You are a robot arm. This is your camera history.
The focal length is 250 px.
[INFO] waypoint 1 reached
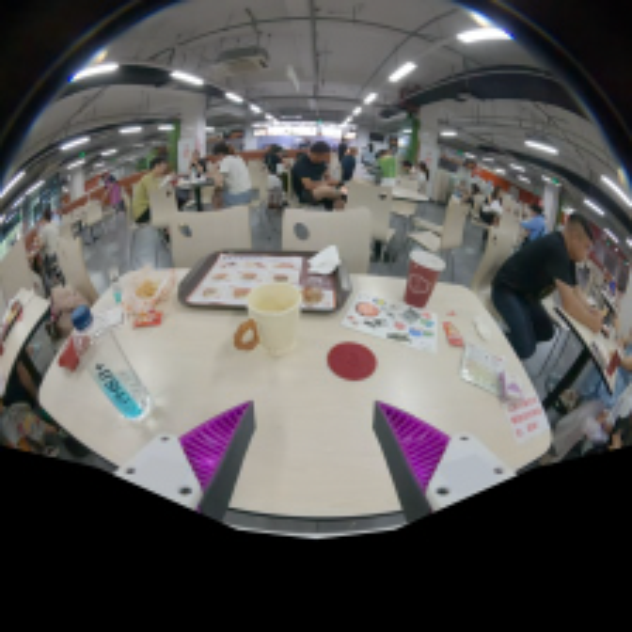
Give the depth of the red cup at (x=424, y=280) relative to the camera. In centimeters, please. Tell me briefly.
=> About 52.6 cm.
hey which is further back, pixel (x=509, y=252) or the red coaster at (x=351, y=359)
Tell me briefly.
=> I'd go with pixel (x=509, y=252).
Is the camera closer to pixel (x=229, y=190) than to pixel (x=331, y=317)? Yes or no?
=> No
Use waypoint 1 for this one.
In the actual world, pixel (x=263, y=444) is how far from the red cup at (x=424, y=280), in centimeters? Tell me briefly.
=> Around 46.8 cm.
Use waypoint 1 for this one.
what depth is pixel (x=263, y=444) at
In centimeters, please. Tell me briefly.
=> 30.3 cm, roughly.
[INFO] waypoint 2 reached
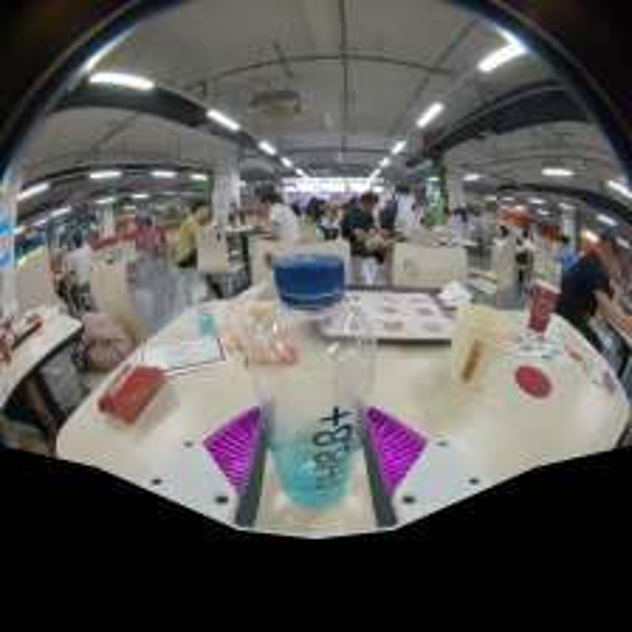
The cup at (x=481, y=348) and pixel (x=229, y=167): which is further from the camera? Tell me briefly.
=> It's pixel (x=229, y=167).
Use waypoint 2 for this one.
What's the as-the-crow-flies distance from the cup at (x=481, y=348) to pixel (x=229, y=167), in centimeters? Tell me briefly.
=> It comes to 735.5 cm.
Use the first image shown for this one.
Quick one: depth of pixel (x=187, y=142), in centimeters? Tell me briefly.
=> I'd estimate 473.4 cm.
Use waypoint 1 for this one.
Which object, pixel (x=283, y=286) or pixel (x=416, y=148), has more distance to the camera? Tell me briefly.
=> Pixel (x=416, y=148) is farther.
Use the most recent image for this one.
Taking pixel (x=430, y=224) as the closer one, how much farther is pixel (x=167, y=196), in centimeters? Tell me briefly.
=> 385.3 cm farther.
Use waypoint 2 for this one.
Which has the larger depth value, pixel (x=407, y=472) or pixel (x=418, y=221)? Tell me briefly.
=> Probably pixel (x=418, y=221).
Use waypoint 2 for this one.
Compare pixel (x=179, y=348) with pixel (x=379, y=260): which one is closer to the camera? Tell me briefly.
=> I'd say pixel (x=179, y=348).
